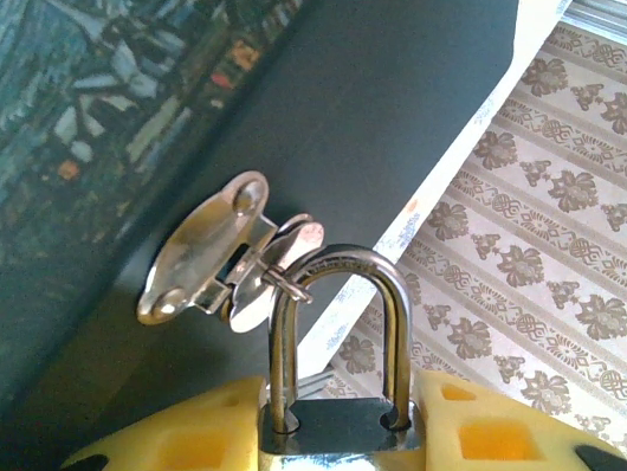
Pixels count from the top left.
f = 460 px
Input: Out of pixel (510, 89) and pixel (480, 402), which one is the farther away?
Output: pixel (510, 89)
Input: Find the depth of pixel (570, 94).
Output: about 716 mm
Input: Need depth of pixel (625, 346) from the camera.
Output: about 644 mm
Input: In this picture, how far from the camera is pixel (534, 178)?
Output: about 724 mm
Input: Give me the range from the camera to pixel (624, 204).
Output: about 665 mm
